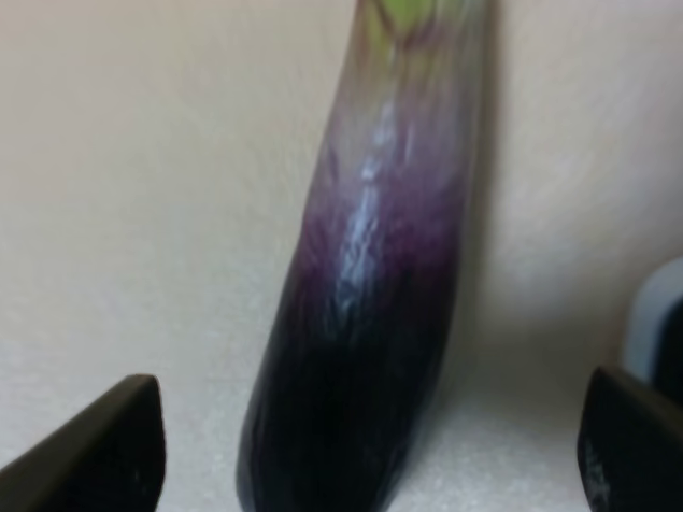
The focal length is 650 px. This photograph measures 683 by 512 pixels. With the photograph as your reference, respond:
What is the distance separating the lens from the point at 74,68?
0.149 meters

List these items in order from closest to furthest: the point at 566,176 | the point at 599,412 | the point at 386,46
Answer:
the point at 599,412 → the point at 386,46 → the point at 566,176

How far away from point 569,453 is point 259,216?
0.341 ft

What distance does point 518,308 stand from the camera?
0.538ft

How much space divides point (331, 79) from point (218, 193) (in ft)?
0.126

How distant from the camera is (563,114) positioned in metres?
0.146

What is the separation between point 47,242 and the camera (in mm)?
165

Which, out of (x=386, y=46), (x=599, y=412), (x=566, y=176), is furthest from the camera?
(x=566, y=176)

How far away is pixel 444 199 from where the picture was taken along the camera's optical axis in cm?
13.2

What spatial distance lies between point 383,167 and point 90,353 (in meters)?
0.098

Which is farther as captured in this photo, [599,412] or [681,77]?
[681,77]

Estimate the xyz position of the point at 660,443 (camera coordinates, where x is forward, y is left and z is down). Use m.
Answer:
(0.086, -0.041, 0.024)

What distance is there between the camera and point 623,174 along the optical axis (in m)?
0.150

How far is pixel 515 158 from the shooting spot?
5.91 inches

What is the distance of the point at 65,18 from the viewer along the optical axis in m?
0.145

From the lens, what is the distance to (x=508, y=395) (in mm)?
173

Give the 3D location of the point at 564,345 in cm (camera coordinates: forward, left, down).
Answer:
(16.7, -5.6, 2.3)

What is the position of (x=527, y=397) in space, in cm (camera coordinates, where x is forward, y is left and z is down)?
(17.3, -4.9, 3.7)

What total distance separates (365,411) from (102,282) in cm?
7.7

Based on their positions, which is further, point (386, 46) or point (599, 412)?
point (386, 46)

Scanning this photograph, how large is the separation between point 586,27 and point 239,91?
0.076 meters

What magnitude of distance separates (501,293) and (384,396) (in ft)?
0.144

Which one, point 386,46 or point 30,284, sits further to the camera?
point 30,284
